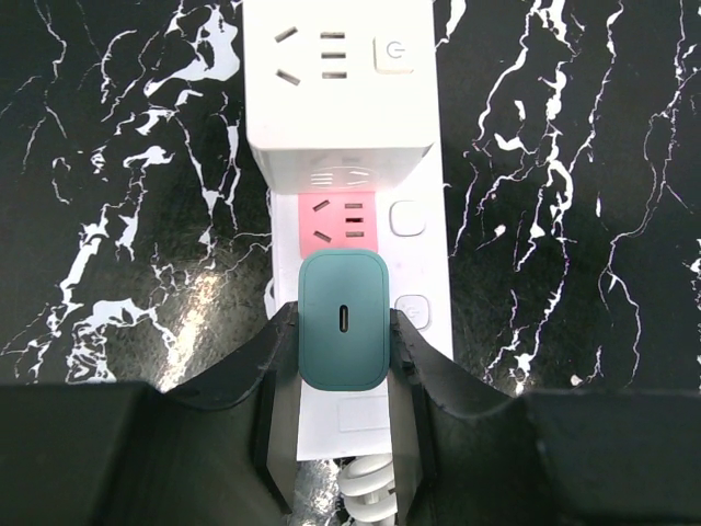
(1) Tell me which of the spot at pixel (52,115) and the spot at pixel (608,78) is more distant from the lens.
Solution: The spot at pixel (608,78).
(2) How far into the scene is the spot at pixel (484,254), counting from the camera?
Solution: Roughly 22.6 cm.
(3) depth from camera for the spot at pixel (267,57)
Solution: Roughly 12.8 cm.
